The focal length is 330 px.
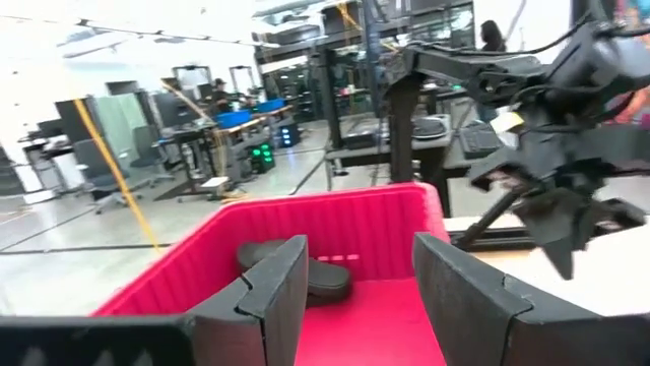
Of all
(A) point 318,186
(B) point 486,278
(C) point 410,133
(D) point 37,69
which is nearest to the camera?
(B) point 486,278

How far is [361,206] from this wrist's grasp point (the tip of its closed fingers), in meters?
0.516

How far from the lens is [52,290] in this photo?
2698 millimetres

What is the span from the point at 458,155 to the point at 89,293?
286.2 cm

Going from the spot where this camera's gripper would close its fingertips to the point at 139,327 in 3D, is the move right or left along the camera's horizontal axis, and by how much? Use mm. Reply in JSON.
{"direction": "left", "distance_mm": 30}

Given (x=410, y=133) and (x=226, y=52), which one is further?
(x=226, y=52)

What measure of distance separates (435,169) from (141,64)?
5762 millimetres

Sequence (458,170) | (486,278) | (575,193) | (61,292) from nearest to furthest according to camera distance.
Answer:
1. (486,278)
2. (575,193)
3. (458,170)
4. (61,292)

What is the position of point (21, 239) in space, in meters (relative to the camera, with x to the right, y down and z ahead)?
(-3.756, 0.651, 3.996)

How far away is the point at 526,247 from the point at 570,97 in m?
0.472

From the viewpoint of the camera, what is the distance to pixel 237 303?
0.061 m

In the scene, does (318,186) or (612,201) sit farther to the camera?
(318,186)

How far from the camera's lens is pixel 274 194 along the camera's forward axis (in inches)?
155.85

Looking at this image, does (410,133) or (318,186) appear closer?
(410,133)

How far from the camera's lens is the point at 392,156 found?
70.3cm

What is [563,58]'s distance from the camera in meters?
0.329

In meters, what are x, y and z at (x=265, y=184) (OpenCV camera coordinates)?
(-0.832, -0.025, 4.418)

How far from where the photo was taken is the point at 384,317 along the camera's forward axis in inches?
22.19

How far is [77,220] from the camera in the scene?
4404 millimetres

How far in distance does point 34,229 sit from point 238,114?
3094 millimetres

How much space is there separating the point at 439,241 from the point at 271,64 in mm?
6503

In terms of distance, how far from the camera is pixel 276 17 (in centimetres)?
587.4

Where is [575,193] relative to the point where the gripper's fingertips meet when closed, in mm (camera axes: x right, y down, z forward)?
(232, -12, 208)

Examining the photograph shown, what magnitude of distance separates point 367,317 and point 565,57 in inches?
18.35

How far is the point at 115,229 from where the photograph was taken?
149.81 inches

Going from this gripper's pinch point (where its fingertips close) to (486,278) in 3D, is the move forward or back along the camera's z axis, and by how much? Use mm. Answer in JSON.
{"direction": "back", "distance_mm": 38}

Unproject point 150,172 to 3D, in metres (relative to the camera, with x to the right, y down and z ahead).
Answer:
(-2.944, -0.234, 5.446)
